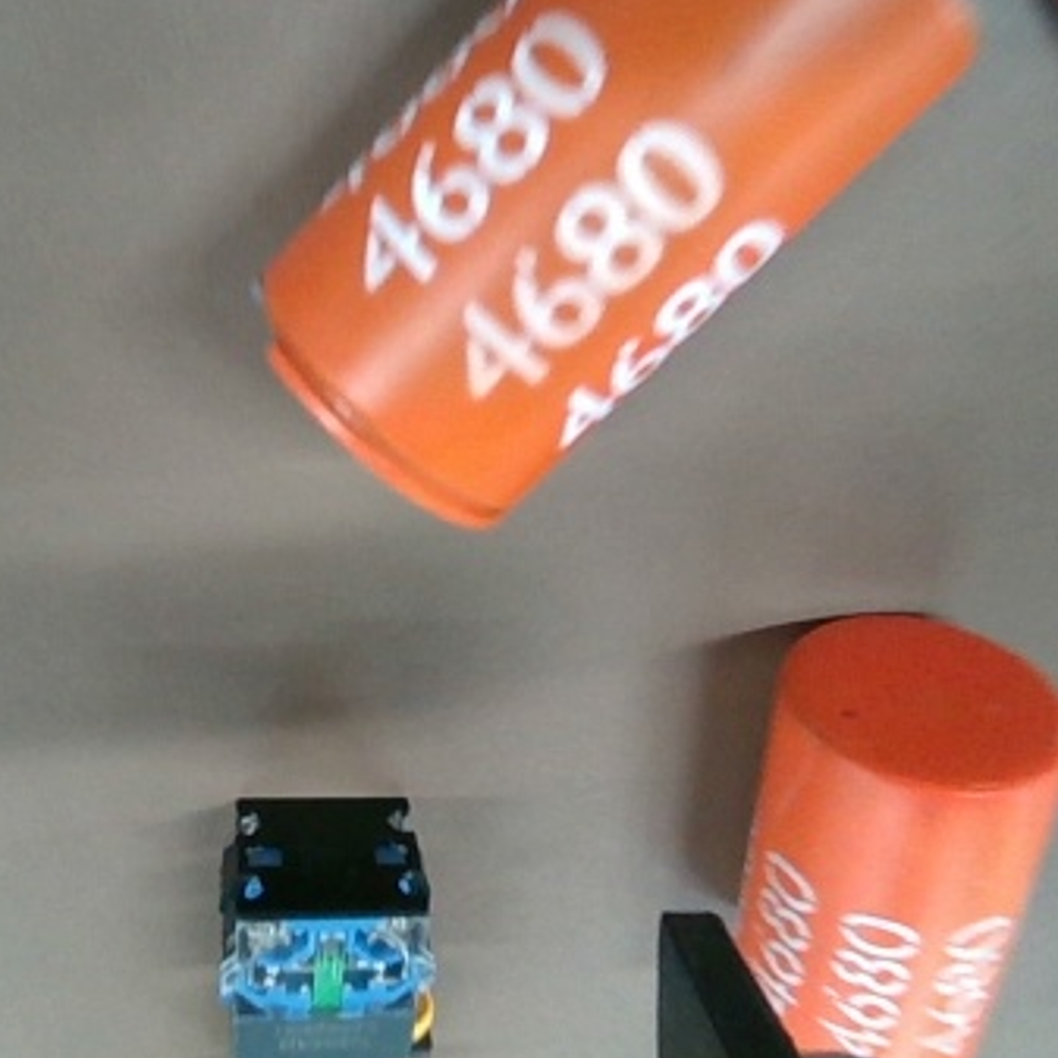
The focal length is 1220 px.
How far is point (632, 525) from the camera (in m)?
0.203
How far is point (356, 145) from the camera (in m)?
0.167
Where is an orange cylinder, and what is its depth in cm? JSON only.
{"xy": [733, 29], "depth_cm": 12.5}
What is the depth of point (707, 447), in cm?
19.7
